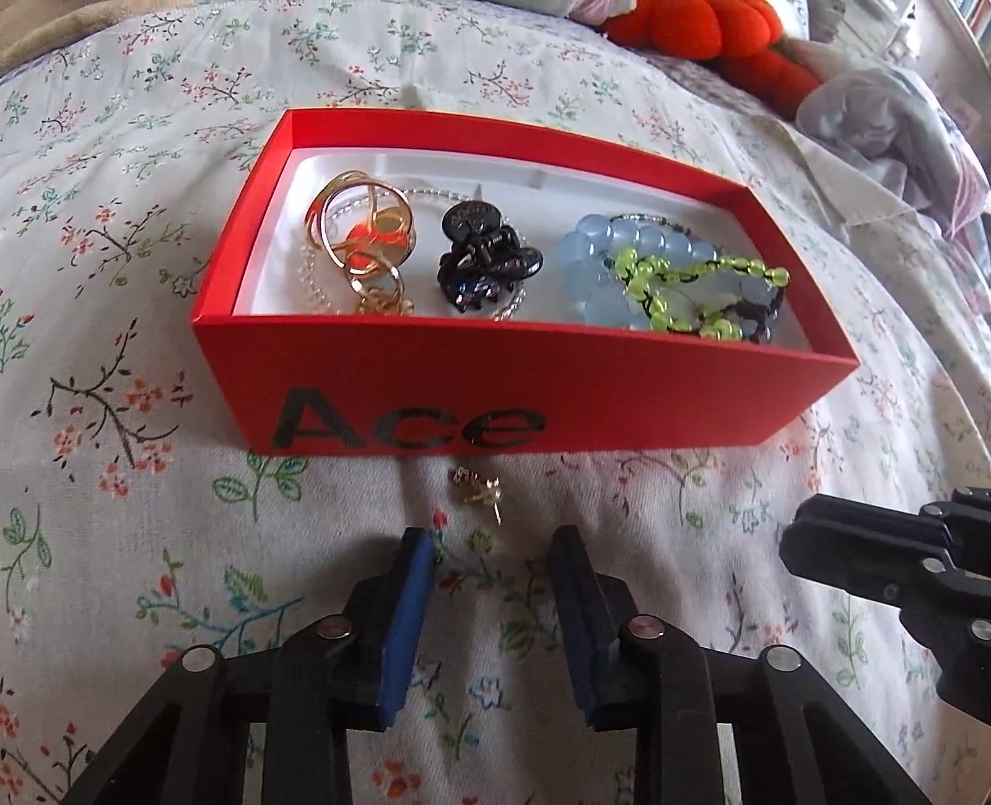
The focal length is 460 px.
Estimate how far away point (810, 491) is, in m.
0.155
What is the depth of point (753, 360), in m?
0.102
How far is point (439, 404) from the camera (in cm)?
10.5
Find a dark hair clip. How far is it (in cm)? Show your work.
Position in the image: (490, 261)
Edge pixels: (442, 292), (510, 224)
Span in pixels = √((510 − 442)² + (292 − 224)²) = 96 px
Real span ≈ 2.3 cm
Depth = focal length × real span ÷ span in pixels = 460 × 2.3 ÷ 96 = 11.0 cm
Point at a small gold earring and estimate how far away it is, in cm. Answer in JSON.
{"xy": [477, 487], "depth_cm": 12.9}
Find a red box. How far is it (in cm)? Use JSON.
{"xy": [558, 397], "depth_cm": 10.8}
